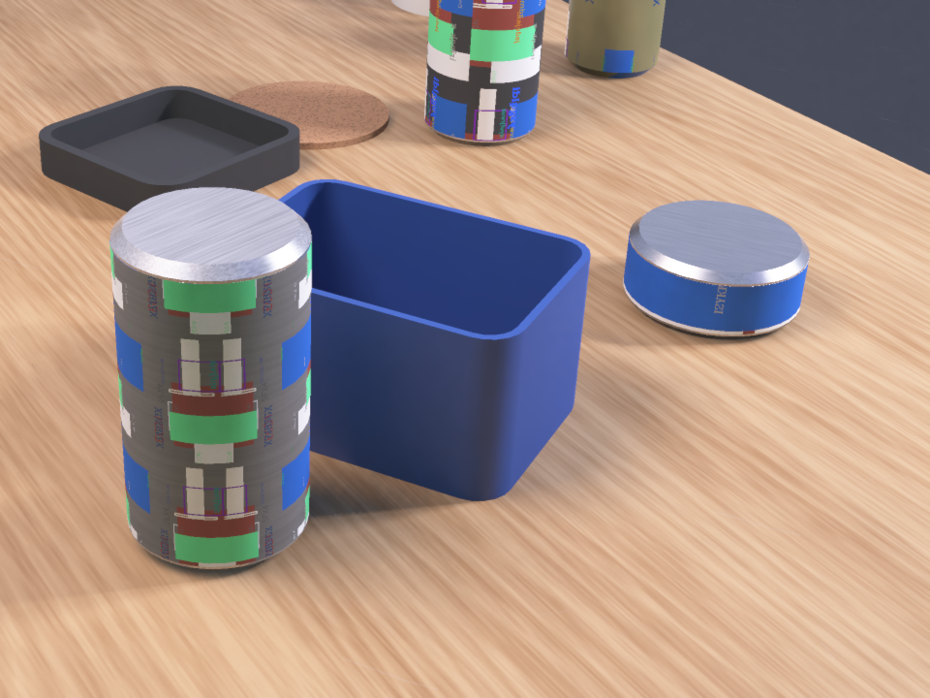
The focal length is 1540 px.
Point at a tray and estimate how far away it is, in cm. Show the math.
Position in the image: (168, 146)
Edge pixels: (42, 166), (294, 125)
Apparent size = sqrt((294 - 42)^2 + (166 - 125)^2) = 255 px
Actual size: about 13.7 cm
Distance from the camera = focal length * actual size / apparent size = 1540 * 13.7 / 255 = 82.7 cm
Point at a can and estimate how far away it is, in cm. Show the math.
Position in the image: (214, 374)
Edge pixels: (210, 187), (210, 570)
Apparent size = 570 - 187 = 383 px
Actual size: about 13.3 cm
Distance from the camera = focal length * actual size / apparent size = 1540 * 13.3 / 383 = 53.5 cm
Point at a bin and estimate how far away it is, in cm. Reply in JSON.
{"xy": [427, 371], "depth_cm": 57.1}
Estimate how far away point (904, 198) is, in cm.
86.4
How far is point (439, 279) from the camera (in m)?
0.66
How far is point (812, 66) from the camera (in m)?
2.89
